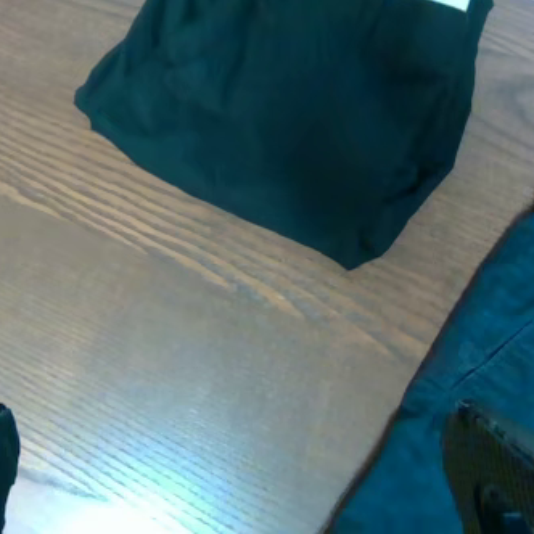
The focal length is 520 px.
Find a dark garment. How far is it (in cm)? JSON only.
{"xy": [279, 92], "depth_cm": 42.5}
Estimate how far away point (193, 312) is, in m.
0.417
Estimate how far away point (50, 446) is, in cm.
39.7
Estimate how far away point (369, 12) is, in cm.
43.1
